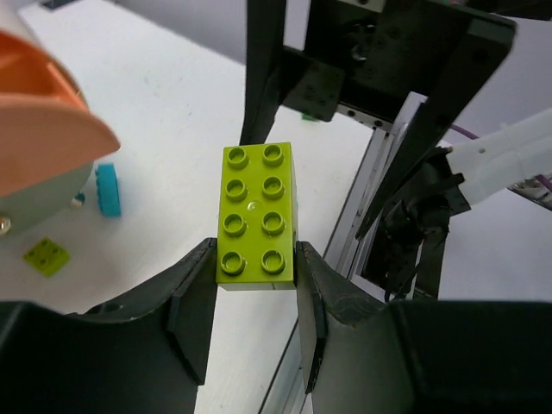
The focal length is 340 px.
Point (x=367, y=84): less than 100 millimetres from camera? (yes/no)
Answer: no
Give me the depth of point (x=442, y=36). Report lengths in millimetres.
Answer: 166 millimetres.
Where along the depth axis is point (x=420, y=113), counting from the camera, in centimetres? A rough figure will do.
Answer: Depth: 18 centimetres.
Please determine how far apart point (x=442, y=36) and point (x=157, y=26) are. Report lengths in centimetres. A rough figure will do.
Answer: Just about 69 centimetres.
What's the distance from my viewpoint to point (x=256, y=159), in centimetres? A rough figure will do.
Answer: 15 centimetres or so.
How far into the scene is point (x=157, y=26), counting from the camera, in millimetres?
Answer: Looks like 702 millimetres.
